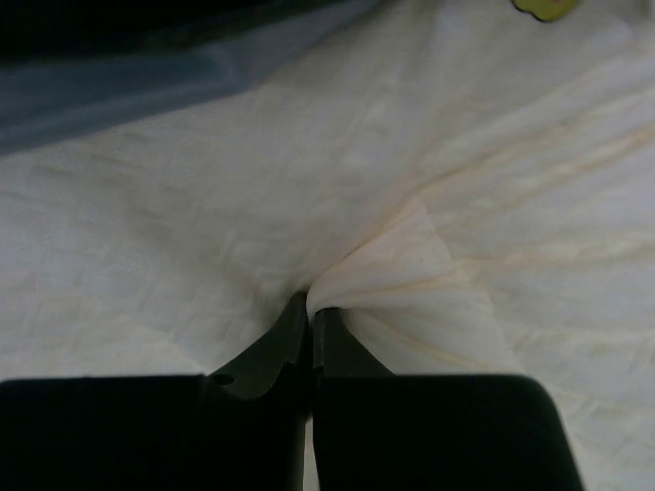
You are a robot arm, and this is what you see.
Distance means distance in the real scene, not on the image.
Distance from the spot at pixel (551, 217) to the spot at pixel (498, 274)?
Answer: 1.1 inches
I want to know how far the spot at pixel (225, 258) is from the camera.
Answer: 5.6 inches
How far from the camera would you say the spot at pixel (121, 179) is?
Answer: 5.3 inches
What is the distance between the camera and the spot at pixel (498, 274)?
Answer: 5.9 inches
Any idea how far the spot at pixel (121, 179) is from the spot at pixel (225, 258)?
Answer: 1.7 inches
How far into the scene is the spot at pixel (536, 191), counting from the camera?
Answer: 5.6 inches
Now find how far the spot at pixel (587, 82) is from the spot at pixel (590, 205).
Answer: 1.7 inches
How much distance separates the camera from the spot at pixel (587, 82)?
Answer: 5.3 inches
